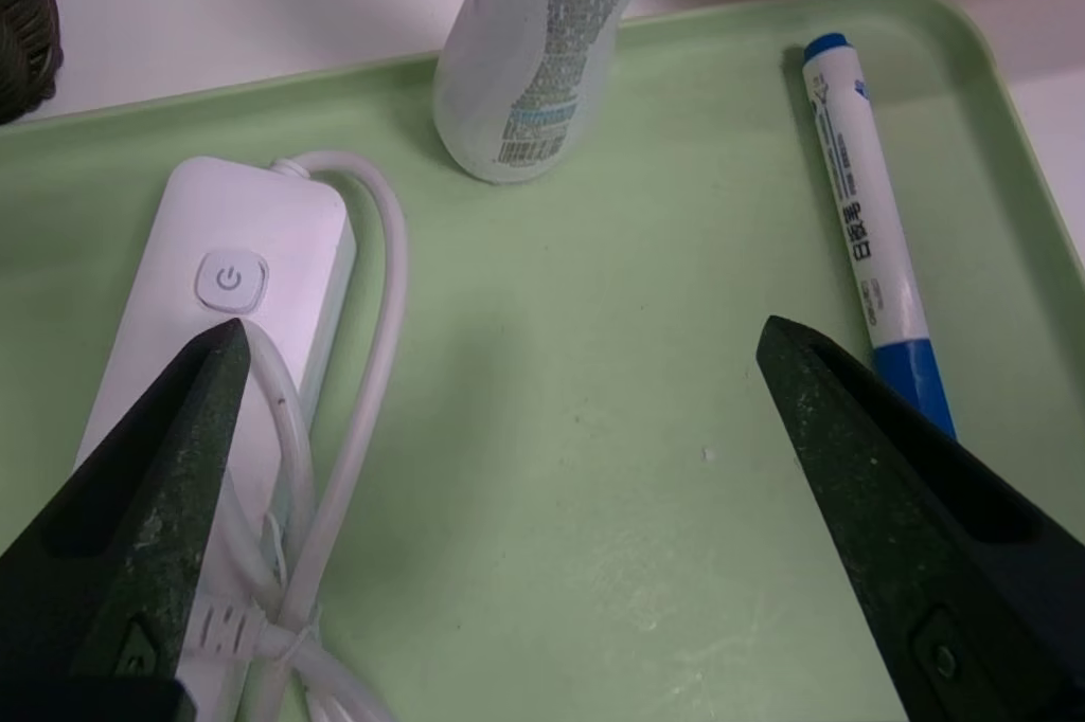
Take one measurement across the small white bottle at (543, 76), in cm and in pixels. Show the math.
Physical size ~ 4.3 cm
Edge pixels: (445, 44), (600, 95)
Size in the image = sqrt((600 - 445)**2 + (95 - 44)**2) = 163 px
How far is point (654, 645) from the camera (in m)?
0.196
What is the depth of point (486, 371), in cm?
20.8
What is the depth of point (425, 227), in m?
0.215
